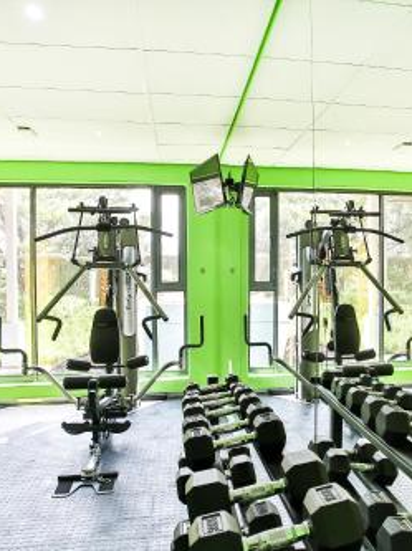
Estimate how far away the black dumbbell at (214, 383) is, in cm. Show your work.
Opposite edges: (184, 390), (239, 380)
True size ≈ 32.4 cm
Size in the image = √((239 − 184)² + (390 − 380)²) = 56 px
Focal length ≈ 470 px
Distance = focal length × true size / size in the image = 470 × 32.4 / 56 = 271.9 cm
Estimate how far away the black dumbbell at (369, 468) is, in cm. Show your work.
Opposite edges: (325, 462), (397, 470)
True size ≈ 30.7 cm
Size in the image = √((397 − 325)² + (470 − 462)²) = 72 px
Distance = focal length × true size / size in the image = 470 × 30.7 / 72 = 200.4 cm
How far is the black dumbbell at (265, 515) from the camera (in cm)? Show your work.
Opposite edges: (245, 520), (278, 510)
True size ≈ 9.6 cm
Size in the image = √((278 − 245)² + (520 − 510)²) = 34 px
Distance = focal length × true size / size in the image = 470 × 9.6 / 34 = 132.7 cm
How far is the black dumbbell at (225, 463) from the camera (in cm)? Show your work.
Opposite edges: (175, 480), (252, 464)
True size ≈ 28.3 cm
Size in the image = √((252 − 175)² + (480 − 464)²) = 79 px
Distance = focal length × true size / size in the image = 470 × 28.3 / 79 = 168.4 cm
